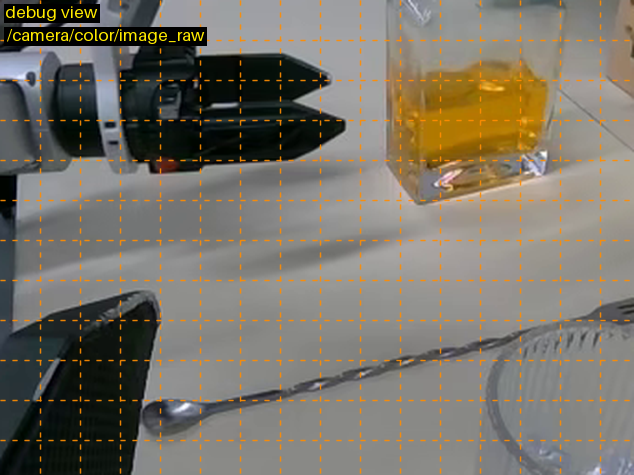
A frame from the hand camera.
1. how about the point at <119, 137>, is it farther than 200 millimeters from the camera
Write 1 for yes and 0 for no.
1
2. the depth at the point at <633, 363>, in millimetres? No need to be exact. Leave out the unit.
229
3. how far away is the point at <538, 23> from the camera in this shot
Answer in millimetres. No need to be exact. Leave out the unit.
392
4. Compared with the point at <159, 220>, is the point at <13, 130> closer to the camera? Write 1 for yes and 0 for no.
1
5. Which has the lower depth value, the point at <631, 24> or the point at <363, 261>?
point at <363, 261>
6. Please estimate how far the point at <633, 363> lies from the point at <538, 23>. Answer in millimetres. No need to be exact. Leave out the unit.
227
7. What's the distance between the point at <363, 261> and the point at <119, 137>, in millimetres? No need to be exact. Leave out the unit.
144
